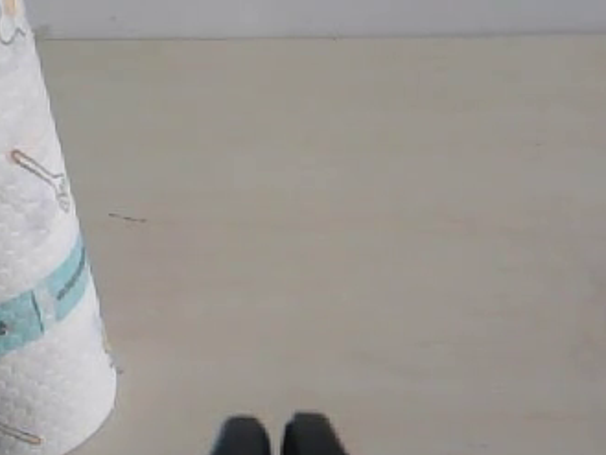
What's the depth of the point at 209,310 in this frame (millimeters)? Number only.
418
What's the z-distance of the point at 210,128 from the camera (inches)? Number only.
22.2
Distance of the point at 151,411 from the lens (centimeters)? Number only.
36.6
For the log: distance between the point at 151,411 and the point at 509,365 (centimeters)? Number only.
15.0
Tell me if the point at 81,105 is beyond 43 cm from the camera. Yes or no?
yes
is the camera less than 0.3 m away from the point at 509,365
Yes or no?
no
